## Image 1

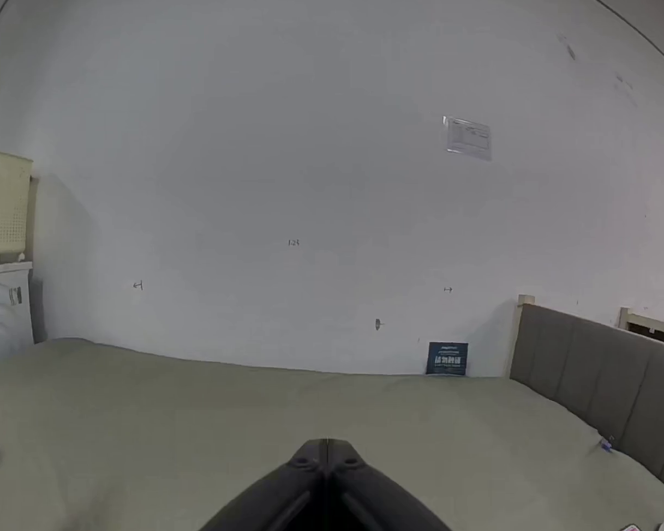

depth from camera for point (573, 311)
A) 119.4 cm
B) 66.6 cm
A)

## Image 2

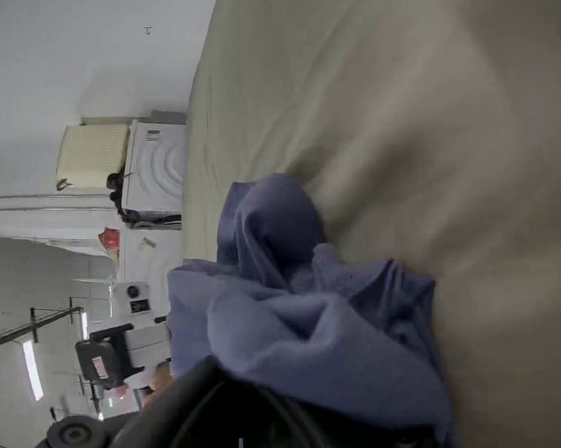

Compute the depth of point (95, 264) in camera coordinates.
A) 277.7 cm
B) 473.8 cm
A)

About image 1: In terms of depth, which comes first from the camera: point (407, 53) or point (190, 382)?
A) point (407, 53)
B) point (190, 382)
B)

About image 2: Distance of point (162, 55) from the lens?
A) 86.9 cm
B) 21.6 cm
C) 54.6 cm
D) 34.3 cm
A)

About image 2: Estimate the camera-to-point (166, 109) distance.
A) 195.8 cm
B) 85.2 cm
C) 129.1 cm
C)

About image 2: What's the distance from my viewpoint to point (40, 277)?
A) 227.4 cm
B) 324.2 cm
A)

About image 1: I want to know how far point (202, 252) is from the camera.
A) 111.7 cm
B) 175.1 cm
A)

